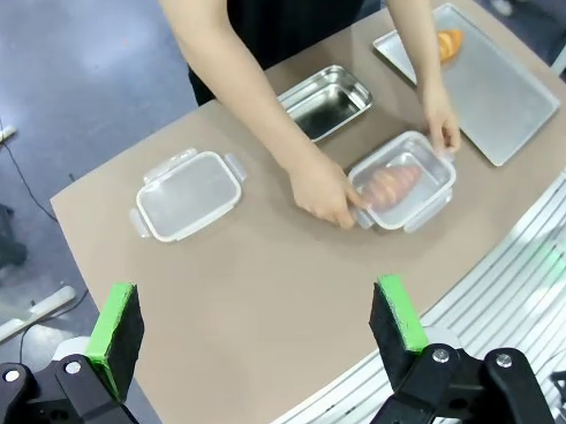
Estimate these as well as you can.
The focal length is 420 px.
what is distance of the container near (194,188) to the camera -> About 79.5 cm
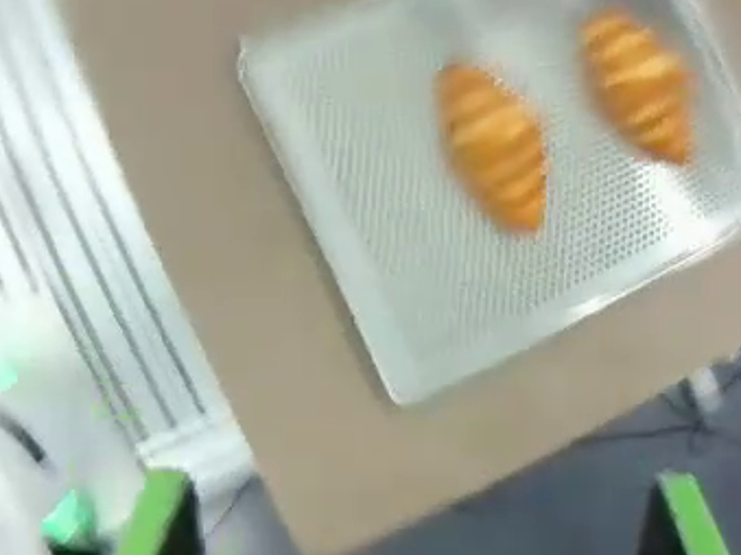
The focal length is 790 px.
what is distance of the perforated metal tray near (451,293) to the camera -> About 61.6 cm
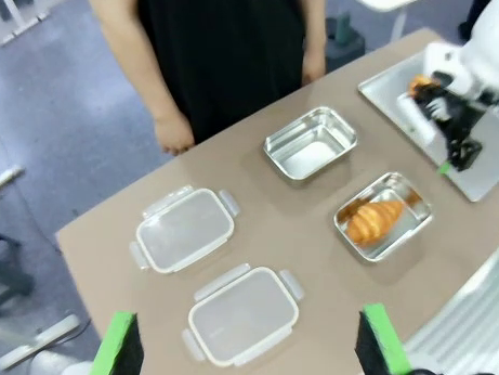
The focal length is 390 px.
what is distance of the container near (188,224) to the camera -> About 79.4 cm
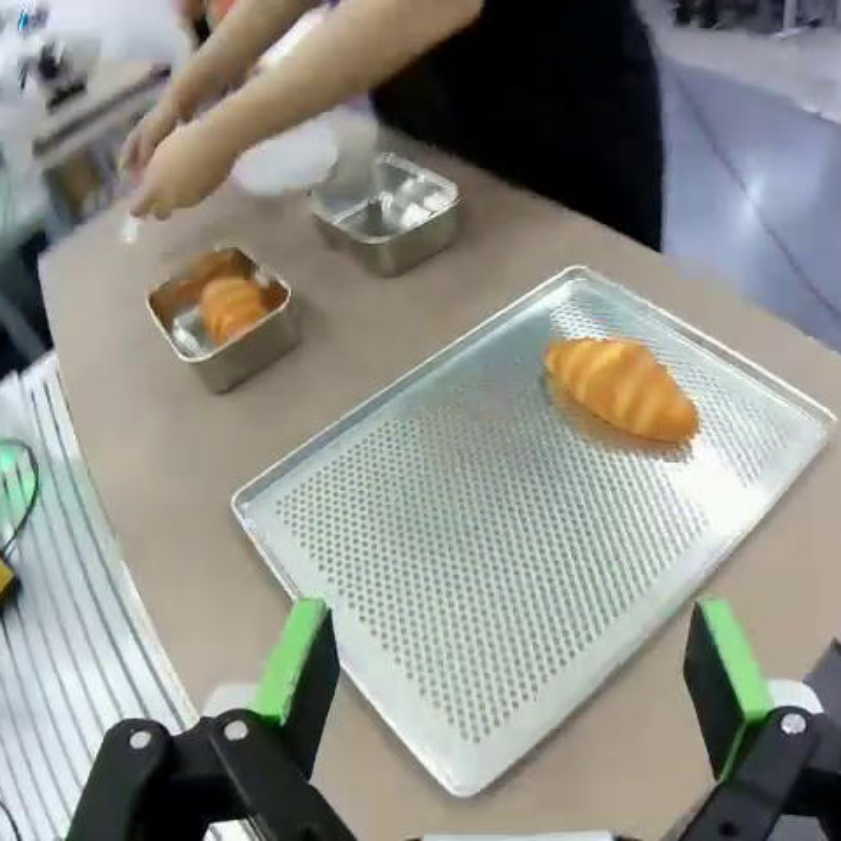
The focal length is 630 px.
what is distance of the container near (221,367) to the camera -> About 55.6 cm
